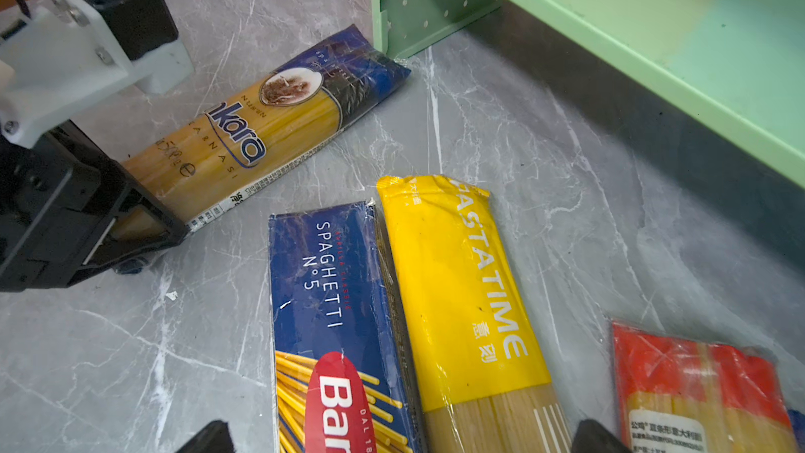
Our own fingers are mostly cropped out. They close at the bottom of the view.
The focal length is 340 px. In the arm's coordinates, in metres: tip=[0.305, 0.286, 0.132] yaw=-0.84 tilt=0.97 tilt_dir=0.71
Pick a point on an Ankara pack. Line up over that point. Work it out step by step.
Ankara pack: pixel (270, 134)
Going straight down, the gripper lands at: (397, 439)
Error right in the image: about -0.098 m
Error up in the image: about 0.193 m
Image right, in the arm's axes = (cos(yaw), sin(yaw)) = (cos(-0.84), sin(-0.84)) = (0.667, -0.745)
Image up, in the arm's axes = (-sin(yaw), cos(yaw)) = (0.745, 0.667)
Move = error right * image right + error up * image up = -0.098 * (0.667, -0.745) + 0.193 * (0.745, 0.667) = (0.078, 0.202) m
Target = tip + move = (0.305, 0.286) + (0.078, 0.202) = (0.383, 0.488) m
Length of the move = sqrt(0.078^2 + 0.202^2) = 0.217 m
Lined up already (within 0.02 m)? 0.217 >= 0.02, so no
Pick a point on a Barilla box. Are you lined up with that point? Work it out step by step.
Barilla box: pixel (338, 370)
Going straight down, the gripper lands at: (397, 439)
Error right in the image: about -0.031 m
Error up in the image: about 0.030 m
Image right, in the arm's axes = (cos(yaw), sin(yaw)) = (cos(-0.84), sin(-0.84)) = (0.667, -0.745)
Image up, in the arm's axes = (-sin(yaw), cos(yaw)) = (0.745, 0.667)
Move = error right * image right + error up * image up = -0.031 * (0.667, -0.745) + 0.030 * (0.745, 0.667) = (0.002, 0.043) m
Target = tip + move = (0.305, 0.286) + (0.002, 0.043) = (0.307, 0.329) m
Length of the move = sqrt(0.002^2 + 0.043^2) = 0.043 m
Lined up (within 0.02 m)? 0.043 >= 0.02, so no
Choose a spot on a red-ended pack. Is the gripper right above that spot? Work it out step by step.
Red-ended pack: pixel (693, 412)
Going straight down, the gripper lands at: (397, 439)
Error right in the image: about 0.162 m
Error up in the image: about 0.011 m
Image right, in the arm's axes = (cos(yaw), sin(yaw)) = (cos(-0.84), sin(-0.84)) = (0.667, -0.745)
Image up, in the arm's axes = (-sin(yaw), cos(yaw)) = (0.745, 0.667)
Move = error right * image right + error up * image up = 0.162 * (0.667, -0.745) + 0.011 * (0.745, 0.667) = (0.116, -0.113) m
Target = tip + move = (0.305, 0.286) + (0.116, -0.113) = (0.421, 0.173) m
Length of the move = sqrt(0.116^2 + (-0.113)^2) = 0.162 m
Lined up (within 0.02 m)? 0.162 >= 0.02, so no
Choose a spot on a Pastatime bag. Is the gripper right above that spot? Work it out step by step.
Pastatime bag: pixel (463, 306)
Going straight down, the gripper lands at: (397, 439)
Error right in the image: about 0.040 m
Error up in the image: about 0.066 m
Image right, in the arm's axes = (cos(yaw), sin(yaw)) = (cos(-0.84), sin(-0.84)) = (0.667, -0.745)
Image up, in the arm's axes = (-sin(yaw), cos(yaw)) = (0.745, 0.667)
Move = error right * image right + error up * image up = 0.040 * (0.667, -0.745) + 0.066 * (0.745, 0.667) = (0.076, 0.014) m
Target = tip + move = (0.305, 0.286) + (0.076, 0.014) = (0.381, 0.300) m
Length of the move = sqrt(0.076^2 + 0.014^2) = 0.077 m
Lined up (within 0.02 m)? 0.077 >= 0.02, so no
